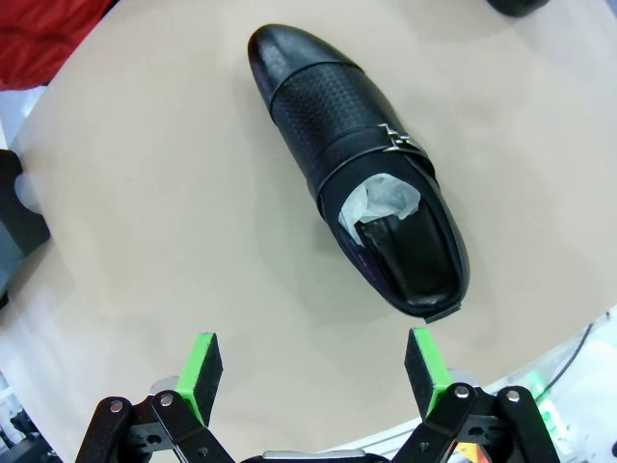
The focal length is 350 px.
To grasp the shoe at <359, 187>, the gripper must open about 77 millimeters.
